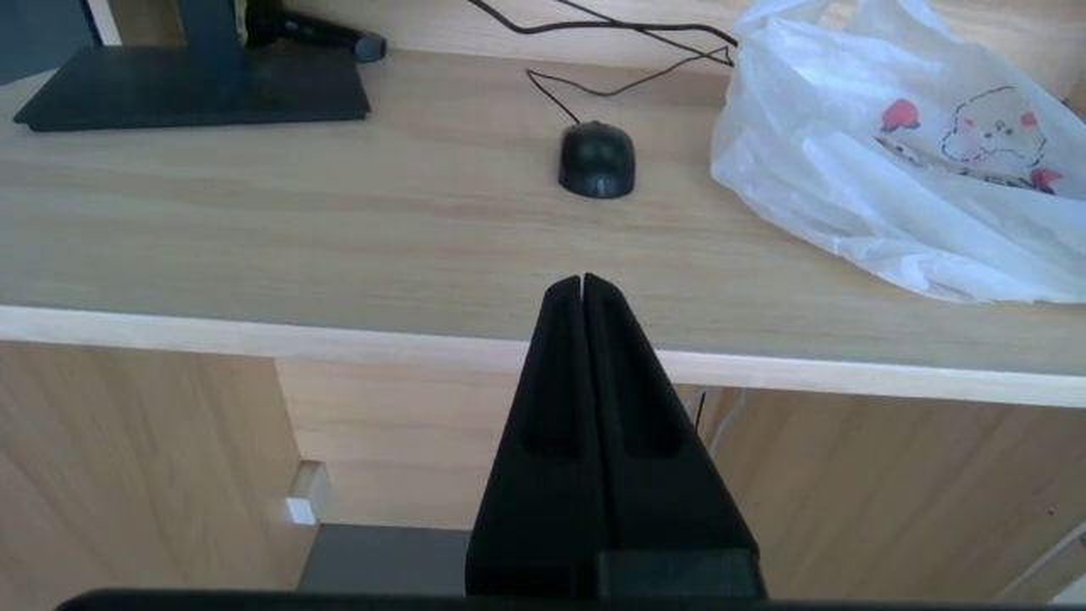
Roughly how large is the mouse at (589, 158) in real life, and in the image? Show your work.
Real size ≈ 4.9 cm
Opposite edges: (560, 156), (635, 162)
Size in pixels = √((635 - 560)² + (162 - 156)²) = 75 px
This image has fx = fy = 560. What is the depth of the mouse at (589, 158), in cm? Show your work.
Depth = focal length · real size / size in pixels = 560 · 4.9 / 75 = 36.6 cm
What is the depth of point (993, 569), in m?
0.397
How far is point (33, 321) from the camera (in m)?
0.235
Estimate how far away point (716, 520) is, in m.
0.065
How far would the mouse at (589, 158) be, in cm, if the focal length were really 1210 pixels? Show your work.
Depth = focal length · real size / size in pixels = 1210 · 4.9 / 75 = 79.1 cm
